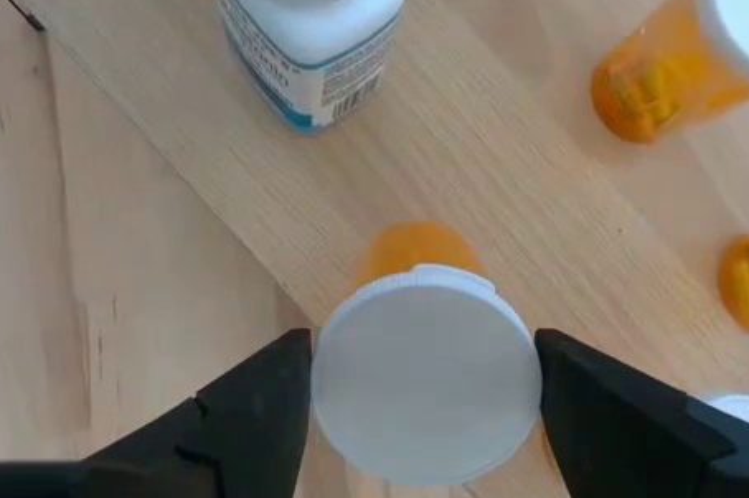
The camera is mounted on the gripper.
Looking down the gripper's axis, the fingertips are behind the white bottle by 0.036 m.
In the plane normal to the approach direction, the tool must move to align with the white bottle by 0.026 m left and 0.066 m up.
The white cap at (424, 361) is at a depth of 0.099 m.
